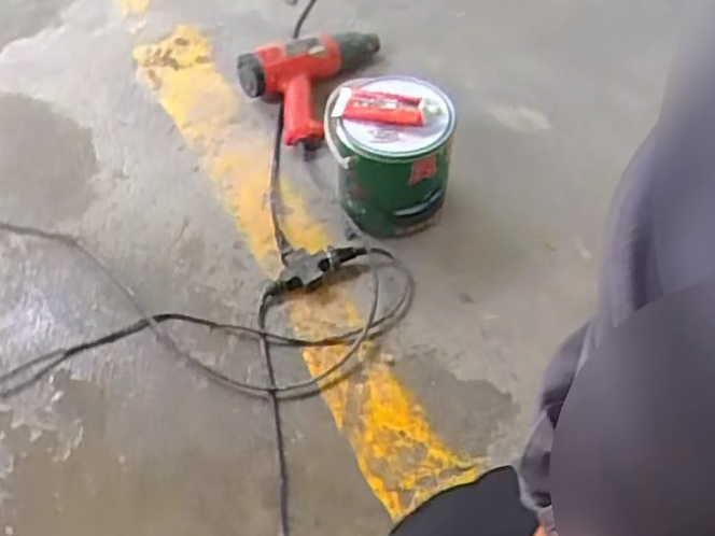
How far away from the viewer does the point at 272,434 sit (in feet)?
2.938

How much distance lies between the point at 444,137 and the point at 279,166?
29.7 cm

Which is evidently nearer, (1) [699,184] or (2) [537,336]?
(1) [699,184]

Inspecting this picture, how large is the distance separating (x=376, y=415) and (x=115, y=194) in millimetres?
554

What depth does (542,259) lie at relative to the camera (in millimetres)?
1080

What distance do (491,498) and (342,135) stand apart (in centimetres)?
59.7

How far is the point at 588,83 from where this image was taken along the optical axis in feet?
4.186

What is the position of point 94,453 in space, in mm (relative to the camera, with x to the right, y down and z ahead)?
(-307, 217, 876)

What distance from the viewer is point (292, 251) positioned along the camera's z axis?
102.6 centimetres

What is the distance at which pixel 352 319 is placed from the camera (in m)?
1.006

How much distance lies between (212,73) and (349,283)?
1.739ft

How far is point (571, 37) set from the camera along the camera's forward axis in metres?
1.235

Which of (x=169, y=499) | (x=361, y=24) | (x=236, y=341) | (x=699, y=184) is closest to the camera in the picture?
(x=699, y=184)

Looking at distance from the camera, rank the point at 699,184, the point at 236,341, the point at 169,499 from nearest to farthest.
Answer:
the point at 699,184 → the point at 169,499 → the point at 236,341

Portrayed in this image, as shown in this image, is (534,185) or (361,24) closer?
(534,185)

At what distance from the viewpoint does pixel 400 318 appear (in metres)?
0.993

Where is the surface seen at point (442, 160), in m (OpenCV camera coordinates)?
(0.112, -0.142, 0.994)

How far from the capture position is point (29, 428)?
0.900m

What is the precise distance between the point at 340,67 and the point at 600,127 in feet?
1.515

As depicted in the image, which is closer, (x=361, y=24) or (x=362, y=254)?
(x=362, y=254)

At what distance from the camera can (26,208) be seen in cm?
113.6

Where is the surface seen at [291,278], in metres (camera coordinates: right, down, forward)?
(-0.089, 0.014, 1.011)

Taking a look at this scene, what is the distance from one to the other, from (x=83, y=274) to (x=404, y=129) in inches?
19.06
